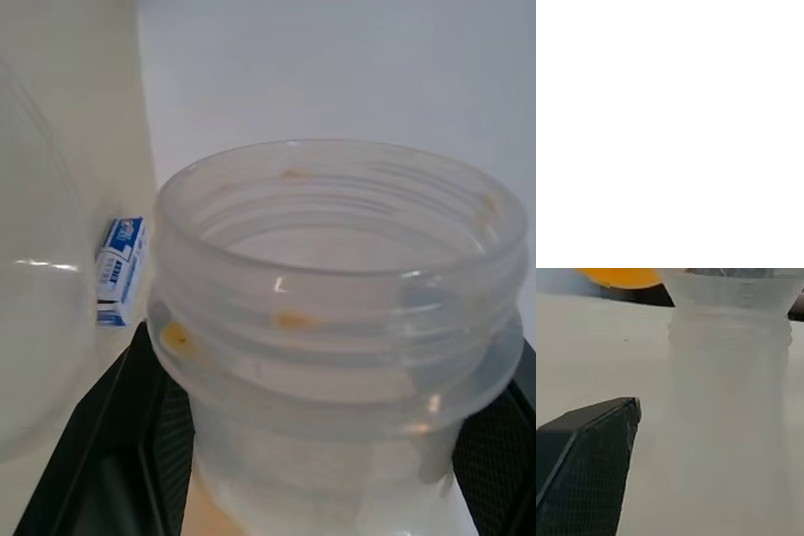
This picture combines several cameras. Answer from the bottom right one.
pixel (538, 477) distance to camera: 7.0 centimetres
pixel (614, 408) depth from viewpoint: 9.5 centimetres
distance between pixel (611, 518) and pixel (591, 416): 1.7 centimetres
